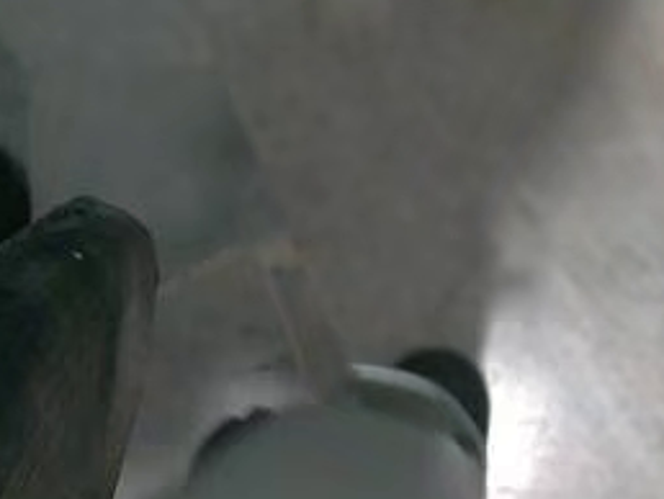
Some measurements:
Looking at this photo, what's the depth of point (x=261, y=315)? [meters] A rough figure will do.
It's 0.65 m away.
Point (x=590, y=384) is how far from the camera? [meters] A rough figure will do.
About 0.62 m.
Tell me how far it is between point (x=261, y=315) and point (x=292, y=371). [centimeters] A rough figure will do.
4 cm or so.
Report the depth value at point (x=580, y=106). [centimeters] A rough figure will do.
62 cm, roughly.
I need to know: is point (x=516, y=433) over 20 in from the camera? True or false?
True.
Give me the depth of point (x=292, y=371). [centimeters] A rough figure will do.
That's 65 cm.
